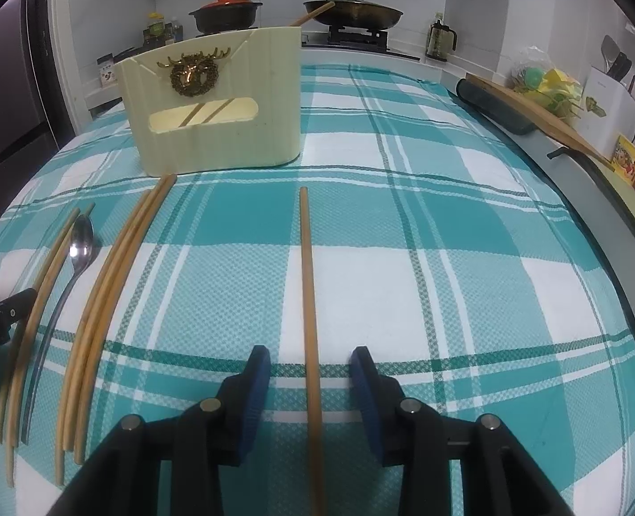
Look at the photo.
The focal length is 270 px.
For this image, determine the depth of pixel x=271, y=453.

9.1 cm

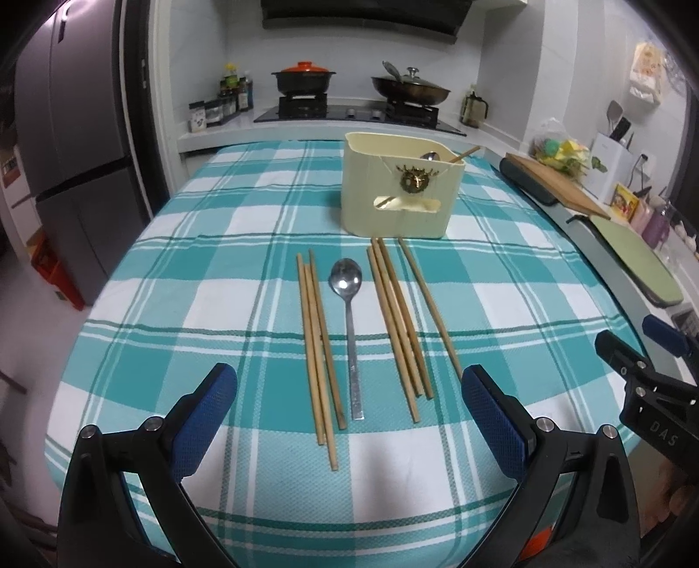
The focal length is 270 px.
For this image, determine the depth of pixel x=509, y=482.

15.2 cm

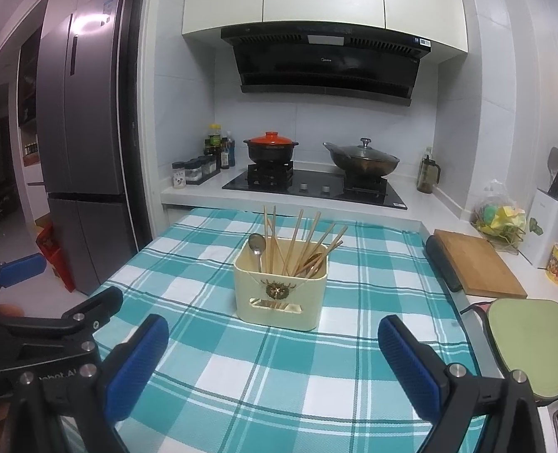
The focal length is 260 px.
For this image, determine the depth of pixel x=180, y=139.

107.2 cm

